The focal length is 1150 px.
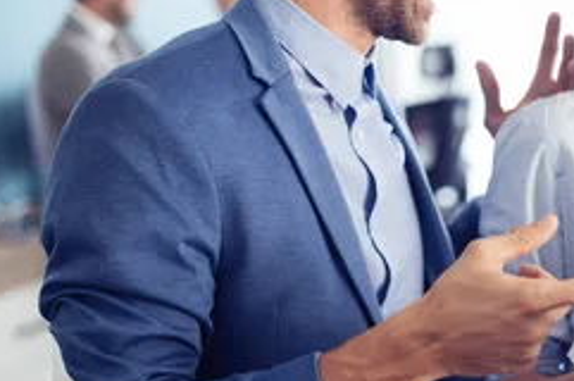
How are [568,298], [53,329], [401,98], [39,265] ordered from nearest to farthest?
[568,298]
[53,329]
[39,265]
[401,98]

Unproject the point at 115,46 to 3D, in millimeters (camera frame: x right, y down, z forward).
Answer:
(-657, -560, 4551)

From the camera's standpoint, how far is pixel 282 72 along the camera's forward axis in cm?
120

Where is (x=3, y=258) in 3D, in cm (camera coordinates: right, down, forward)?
(-95, 23, 407)

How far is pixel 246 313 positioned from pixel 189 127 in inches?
7.6

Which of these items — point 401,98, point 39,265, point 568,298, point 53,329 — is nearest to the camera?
point 568,298

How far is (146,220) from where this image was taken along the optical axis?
3.50 ft

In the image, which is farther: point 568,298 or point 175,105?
point 175,105

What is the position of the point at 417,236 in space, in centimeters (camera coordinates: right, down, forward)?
(15, 5, 135)

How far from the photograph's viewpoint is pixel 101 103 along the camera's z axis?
113 cm

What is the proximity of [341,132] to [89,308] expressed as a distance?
388mm

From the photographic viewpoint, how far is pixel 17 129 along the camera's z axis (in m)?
4.75

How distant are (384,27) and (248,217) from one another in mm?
326

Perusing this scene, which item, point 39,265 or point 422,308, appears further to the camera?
point 39,265

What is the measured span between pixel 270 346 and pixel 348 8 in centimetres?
41

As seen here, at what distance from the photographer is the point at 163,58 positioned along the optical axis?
1185mm

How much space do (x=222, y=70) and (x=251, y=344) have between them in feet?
0.91

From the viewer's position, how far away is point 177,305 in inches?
42.4

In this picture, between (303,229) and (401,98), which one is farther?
(401,98)

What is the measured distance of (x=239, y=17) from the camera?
1263 millimetres

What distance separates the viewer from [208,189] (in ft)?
3.62

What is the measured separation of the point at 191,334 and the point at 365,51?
17.1 inches

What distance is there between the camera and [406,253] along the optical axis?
131 centimetres
